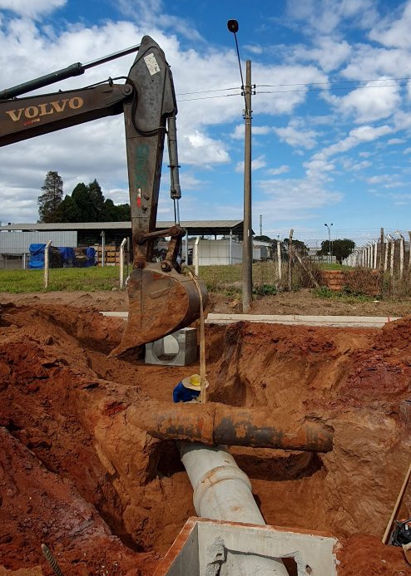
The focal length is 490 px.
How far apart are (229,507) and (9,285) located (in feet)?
53.1

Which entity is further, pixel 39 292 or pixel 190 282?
pixel 39 292

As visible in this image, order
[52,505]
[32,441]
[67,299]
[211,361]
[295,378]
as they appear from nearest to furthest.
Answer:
1. [52,505]
2. [32,441]
3. [295,378]
4. [211,361]
5. [67,299]

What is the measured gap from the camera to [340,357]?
7.43 metres

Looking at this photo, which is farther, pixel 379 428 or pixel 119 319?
pixel 119 319

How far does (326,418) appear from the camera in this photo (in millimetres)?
5747

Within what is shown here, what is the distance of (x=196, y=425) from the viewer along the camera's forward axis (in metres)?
5.78

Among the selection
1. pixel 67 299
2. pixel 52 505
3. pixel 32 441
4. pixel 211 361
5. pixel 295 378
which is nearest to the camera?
pixel 52 505

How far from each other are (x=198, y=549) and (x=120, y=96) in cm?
494

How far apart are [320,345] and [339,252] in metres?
35.2

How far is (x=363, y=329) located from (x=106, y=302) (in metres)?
7.68

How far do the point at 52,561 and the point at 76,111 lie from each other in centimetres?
477

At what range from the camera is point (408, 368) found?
5.84 m

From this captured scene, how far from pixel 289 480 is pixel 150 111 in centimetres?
492

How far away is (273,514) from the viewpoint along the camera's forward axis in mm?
6174

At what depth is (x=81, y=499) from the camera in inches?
192

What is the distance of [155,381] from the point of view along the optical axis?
9.09 m

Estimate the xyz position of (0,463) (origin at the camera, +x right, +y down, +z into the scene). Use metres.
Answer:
(-1.79, 1.53, 4.56)

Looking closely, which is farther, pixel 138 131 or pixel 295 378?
pixel 295 378

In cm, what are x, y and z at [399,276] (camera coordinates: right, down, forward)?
(605, -37, 1493)

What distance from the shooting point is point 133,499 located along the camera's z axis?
5884mm

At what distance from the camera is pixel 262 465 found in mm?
6560

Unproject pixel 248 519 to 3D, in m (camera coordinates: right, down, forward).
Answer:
(0.43, 2.25, 4.93)
